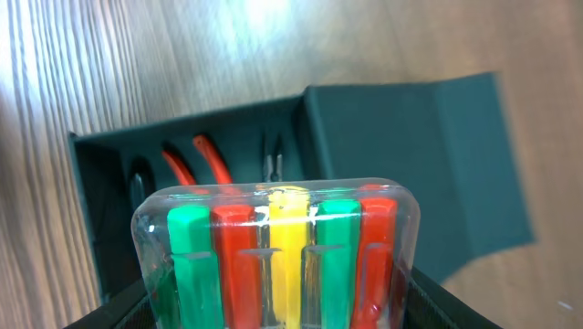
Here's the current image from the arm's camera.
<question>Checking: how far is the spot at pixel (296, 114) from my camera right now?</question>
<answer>0.275 meters.</answer>
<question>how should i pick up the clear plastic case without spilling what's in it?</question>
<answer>grip it gently by its sides and keep it level as you lift.</answer>
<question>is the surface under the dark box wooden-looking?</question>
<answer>yes, it's a brown surface that looks like wood.</answer>
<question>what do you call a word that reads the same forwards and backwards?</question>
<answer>a palindrome</answer>
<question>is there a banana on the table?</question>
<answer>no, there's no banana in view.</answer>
